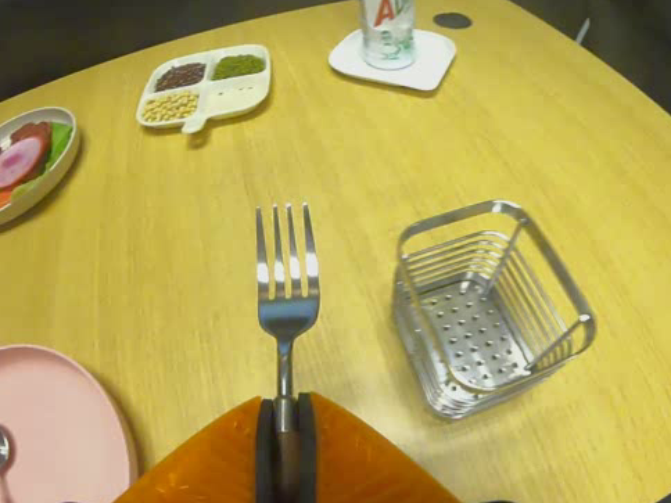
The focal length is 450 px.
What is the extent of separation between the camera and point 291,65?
508mm

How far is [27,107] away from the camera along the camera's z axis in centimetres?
54.9

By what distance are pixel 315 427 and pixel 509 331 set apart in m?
0.20

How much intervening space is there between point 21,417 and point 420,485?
31.1 centimetres

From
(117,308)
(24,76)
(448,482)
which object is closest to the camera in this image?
(448,482)

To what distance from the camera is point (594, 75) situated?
44.6 centimetres

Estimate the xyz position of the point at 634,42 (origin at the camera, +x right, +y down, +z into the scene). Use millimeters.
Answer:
(532, -395, 578)

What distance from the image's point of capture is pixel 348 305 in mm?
310

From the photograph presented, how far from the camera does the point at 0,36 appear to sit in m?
0.48

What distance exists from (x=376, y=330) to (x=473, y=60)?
1.269ft

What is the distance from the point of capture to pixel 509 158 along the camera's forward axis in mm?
377

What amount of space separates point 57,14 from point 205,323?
590 mm

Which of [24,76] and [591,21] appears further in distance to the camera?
[591,21]

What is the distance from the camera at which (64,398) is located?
0.871ft

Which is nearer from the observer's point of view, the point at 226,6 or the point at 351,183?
the point at 351,183

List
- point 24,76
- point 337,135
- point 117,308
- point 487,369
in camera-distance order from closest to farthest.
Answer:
point 487,369
point 117,308
point 337,135
point 24,76

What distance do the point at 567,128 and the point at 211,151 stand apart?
357 mm

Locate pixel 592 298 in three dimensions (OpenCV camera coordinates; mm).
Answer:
(185, 41, 288)

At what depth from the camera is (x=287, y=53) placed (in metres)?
0.53

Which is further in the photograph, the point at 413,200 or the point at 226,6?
the point at 226,6

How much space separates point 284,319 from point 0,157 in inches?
19.73

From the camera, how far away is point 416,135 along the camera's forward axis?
0.41m

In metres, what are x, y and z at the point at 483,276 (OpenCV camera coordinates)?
(0.100, 0.020, 0.295)
